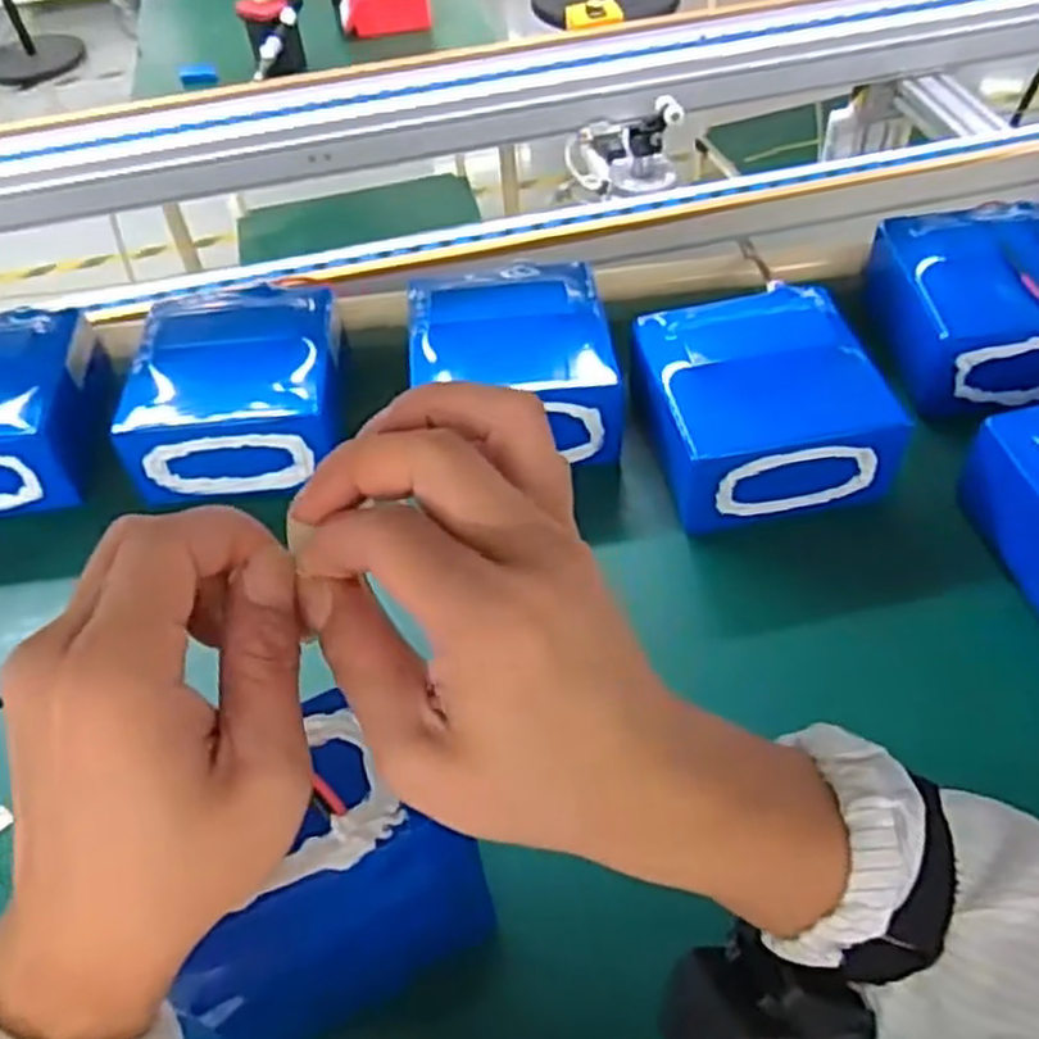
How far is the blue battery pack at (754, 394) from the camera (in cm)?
63.9
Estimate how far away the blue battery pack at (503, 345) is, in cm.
68.5
